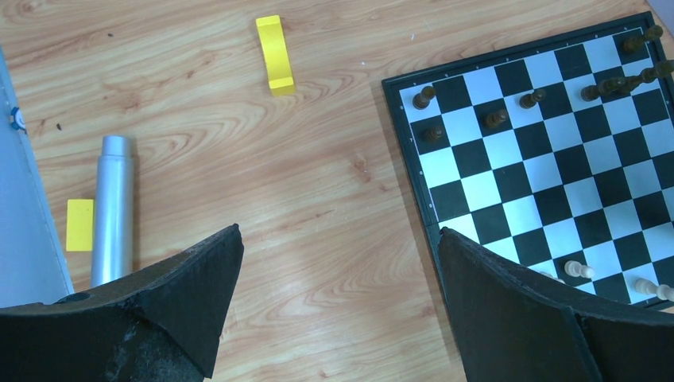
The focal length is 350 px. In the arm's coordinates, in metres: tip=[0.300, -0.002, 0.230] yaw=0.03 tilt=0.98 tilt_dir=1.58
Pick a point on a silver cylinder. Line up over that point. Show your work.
Silver cylinder: at (113, 223)
Spot straight below the gripper: (334, 228)
Gap right in the picture: about -0.212 m
Gap up in the picture: about 0.002 m
Picture right, in the arm's axes = (cos(yaw), sin(yaw)) = (cos(0.03), sin(0.03)) = (1.000, 0.030)
Picture up, in the arm's axes = (-sin(yaw), cos(yaw)) = (-0.030, 1.000)
Move = gap right * picture right + gap up * picture up = -0.212 * (1.000, 0.030) + 0.002 * (-0.030, 1.000) = (-0.212, -0.004) m
New position = tip + move = (0.300, -0.002) + (-0.212, -0.004) = (0.088, -0.006) m
Distance to move = sqrt((-0.212)^2 + (-0.004)^2) = 0.212 m
Lined up already (within 0.02 m)? 0.212 >= 0.02, so no
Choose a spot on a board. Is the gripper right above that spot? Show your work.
Board: at (551, 185)
Spot straight below the gripper: (334, 228)
Gap right in the picture: about 0.230 m
Gap up in the picture: about 0.048 m
Picture right, in the arm's axes = (cos(yaw), sin(yaw)) = (cos(0.03), sin(0.03)) = (1.000, 0.030)
Picture up, in the arm's axes = (-sin(yaw), cos(yaw)) = (-0.030, 1.000)
Move = gap right * picture right + gap up * picture up = 0.230 * (1.000, 0.030) + 0.048 * (-0.030, 1.000) = (0.229, 0.055) m
New position = tip + move = (0.300, -0.002) + (0.229, 0.055) = (0.529, 0.053) m
Distance to move = sqrt(0.229^2 + 0.055^2) = 0.236 m
Lined up (within 0.02 m)? 0.236 >= 0.02, so no
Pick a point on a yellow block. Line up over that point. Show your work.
Yellow block: at (80, 206)
Spot straight below the gripper: (334, 228)
Gap right in the picture: about -0.248 m
Gap up in the picture: about 0.018 m
Picture right, in the arm's axes = (cos(yaw), sin(yaw)) = (cos(0.03), sin(0.03)) = (1.000, 0.030)
Picture up, in the arm's axes = (-sin(yaw), cos(yaw)) = (-0.030, 1.000)
Move = gap right * picture right + gap up * picture up = -0.248 * (1.000, 0.030) + 0.018 * (-0.030, 1.000) = (-0.249, 0.011) m
New position = tip + move = (0.300, -0.002) + (-0.249, 0.011) = (0.051, 0.009) m
Distance to move = sqrt((-0.249)^2 + 0.011^2) = 0.249 m
Lined up already (within 0.02 m)? 0.249 >= 0.02, so no
